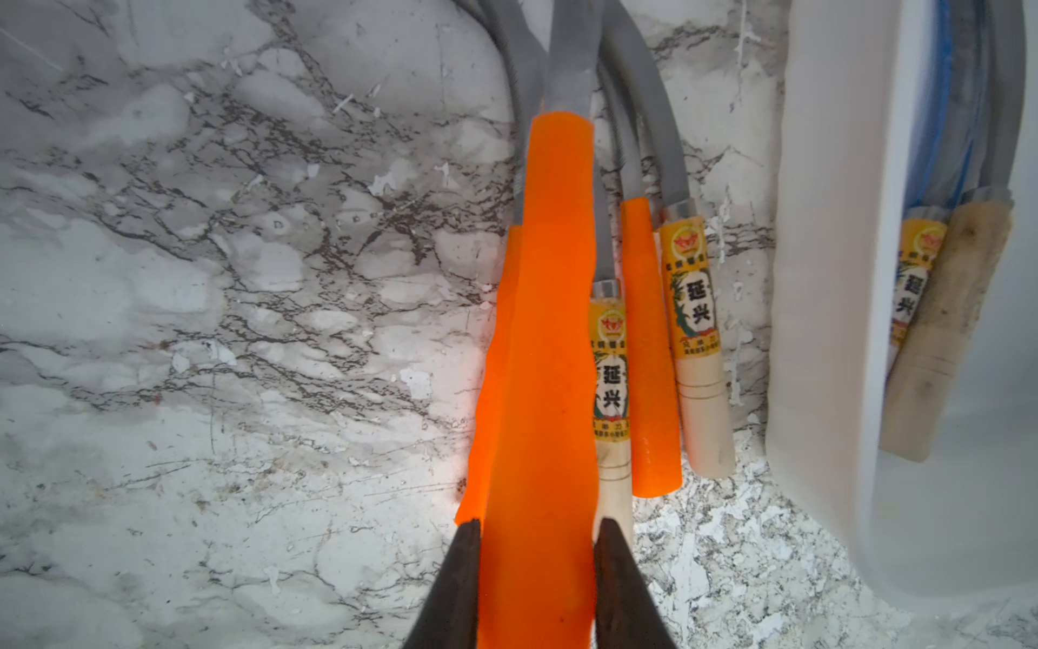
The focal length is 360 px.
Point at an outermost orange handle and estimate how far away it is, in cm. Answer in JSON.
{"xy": [654, 393], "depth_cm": 18.8}
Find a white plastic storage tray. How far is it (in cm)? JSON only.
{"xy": [935, 523], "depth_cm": 19.9}
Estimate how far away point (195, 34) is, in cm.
14.9
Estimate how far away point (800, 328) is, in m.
0.177
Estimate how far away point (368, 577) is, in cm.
19.7
